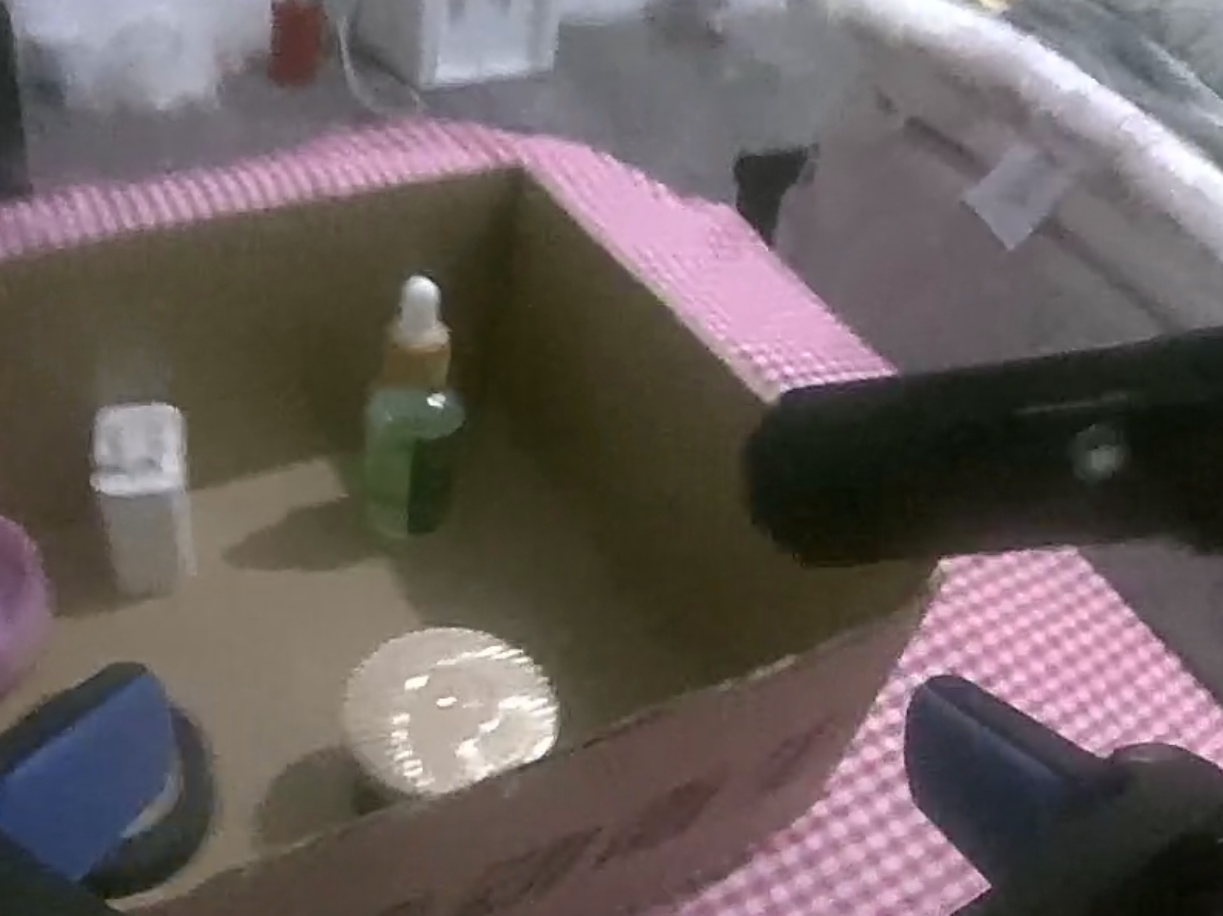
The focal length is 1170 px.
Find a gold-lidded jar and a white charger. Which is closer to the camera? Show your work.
Gold-lidded jar: at (451, 730), depth ~ 28.6 cm
White charger: at (142, 483), depth ~ 34.1 cm
Comparison: 28.6 < 34.1
Closer to the camera: gold-lidded jar
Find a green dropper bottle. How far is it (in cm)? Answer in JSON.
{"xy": [415, 444], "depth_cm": 37.2}
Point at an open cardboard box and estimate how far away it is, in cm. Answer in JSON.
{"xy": [289, 321], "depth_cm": 37.9}
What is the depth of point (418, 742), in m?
0.282
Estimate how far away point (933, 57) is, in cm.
68.9
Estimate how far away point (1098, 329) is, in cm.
63.9
